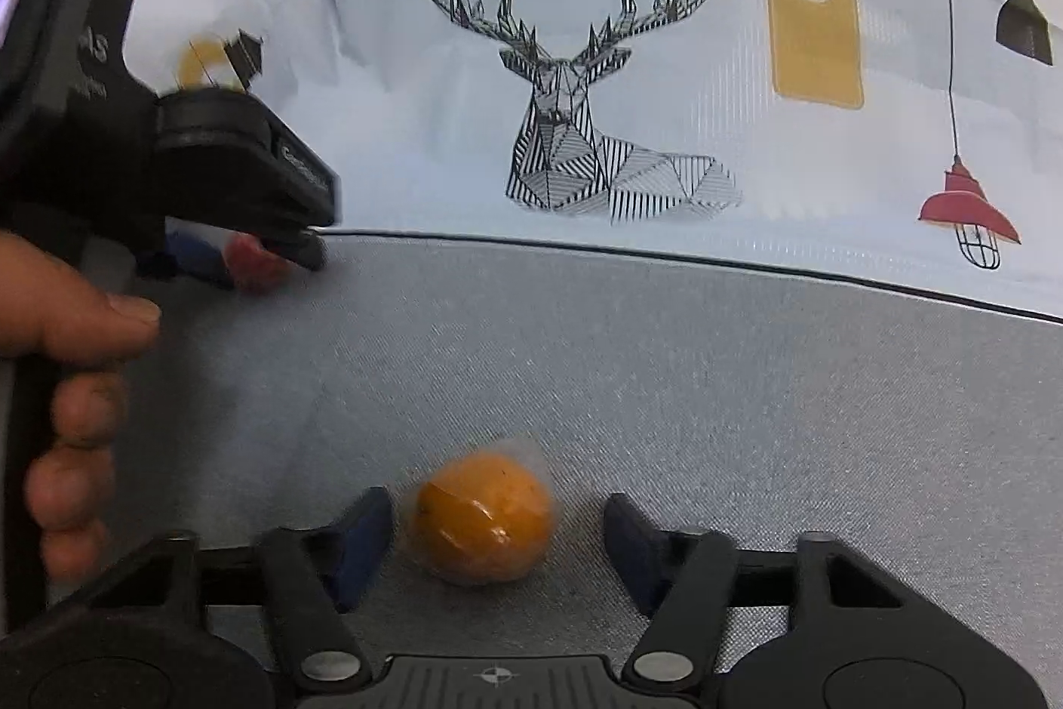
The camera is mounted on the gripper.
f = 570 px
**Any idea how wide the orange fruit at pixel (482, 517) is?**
Approx. 4.1 cm.

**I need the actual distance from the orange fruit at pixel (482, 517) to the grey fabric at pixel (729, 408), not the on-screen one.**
Approx. 10.5 cm.

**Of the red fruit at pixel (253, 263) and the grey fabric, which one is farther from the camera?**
The red fruit.

